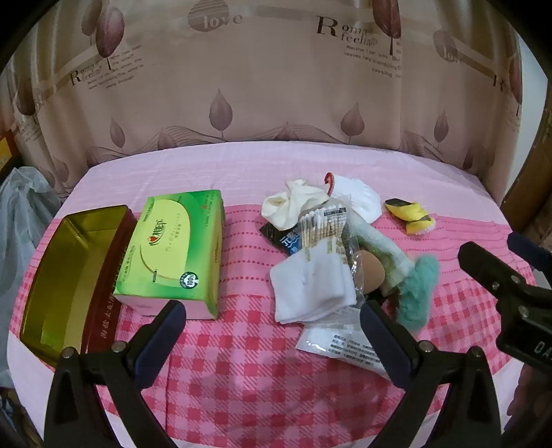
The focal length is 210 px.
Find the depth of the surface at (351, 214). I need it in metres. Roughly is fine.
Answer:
0.21 metres
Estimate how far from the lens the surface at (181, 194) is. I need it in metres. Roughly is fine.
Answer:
0.22 metres
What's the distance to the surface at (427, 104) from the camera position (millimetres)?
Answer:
315 millimetres
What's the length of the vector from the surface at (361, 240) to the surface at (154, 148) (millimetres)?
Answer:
491 millimetres
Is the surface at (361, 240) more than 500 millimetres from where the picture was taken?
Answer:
no
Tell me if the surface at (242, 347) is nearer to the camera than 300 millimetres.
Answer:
yes
